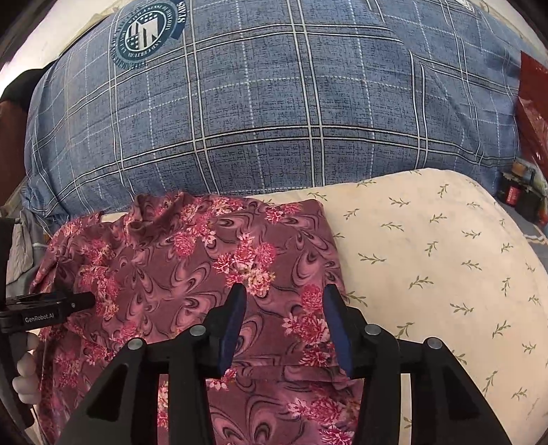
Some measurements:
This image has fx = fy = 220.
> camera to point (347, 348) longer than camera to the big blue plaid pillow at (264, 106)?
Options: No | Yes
No
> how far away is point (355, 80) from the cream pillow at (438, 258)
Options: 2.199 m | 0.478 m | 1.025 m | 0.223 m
0.223 m
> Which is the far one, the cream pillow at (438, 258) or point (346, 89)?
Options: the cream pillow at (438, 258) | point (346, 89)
point (346, 89)
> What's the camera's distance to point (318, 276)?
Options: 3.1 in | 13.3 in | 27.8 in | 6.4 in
6.4 in
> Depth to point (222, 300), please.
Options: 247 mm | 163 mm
163 mm
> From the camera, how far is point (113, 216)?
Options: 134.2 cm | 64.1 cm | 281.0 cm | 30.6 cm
30.6 cm
